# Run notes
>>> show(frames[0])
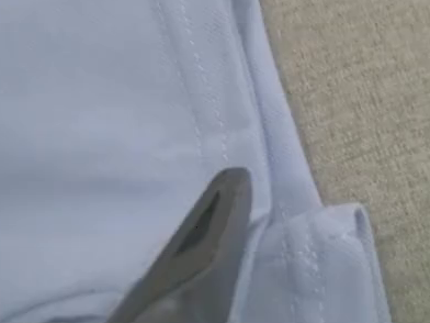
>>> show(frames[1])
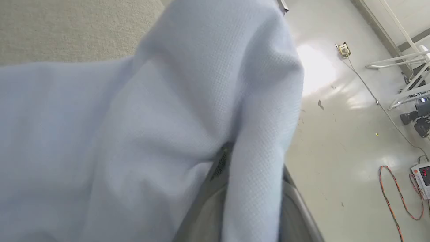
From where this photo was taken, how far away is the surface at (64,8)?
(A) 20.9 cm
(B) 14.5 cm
A

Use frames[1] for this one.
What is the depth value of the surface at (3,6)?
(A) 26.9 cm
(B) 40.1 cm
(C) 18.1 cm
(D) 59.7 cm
C

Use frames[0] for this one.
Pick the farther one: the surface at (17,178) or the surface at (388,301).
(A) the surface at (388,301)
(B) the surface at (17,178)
B

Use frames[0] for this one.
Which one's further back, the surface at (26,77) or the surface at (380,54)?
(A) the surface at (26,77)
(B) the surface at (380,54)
A

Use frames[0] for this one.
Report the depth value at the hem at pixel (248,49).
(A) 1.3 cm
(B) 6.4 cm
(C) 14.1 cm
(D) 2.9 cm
C

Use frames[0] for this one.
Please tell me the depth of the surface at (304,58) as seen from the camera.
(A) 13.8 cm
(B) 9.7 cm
A

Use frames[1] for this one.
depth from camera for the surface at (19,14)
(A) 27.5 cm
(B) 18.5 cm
B

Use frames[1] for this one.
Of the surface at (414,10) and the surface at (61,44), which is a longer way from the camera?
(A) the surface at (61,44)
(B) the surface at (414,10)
B

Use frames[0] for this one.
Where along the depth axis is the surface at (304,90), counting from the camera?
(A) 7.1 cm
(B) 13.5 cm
B

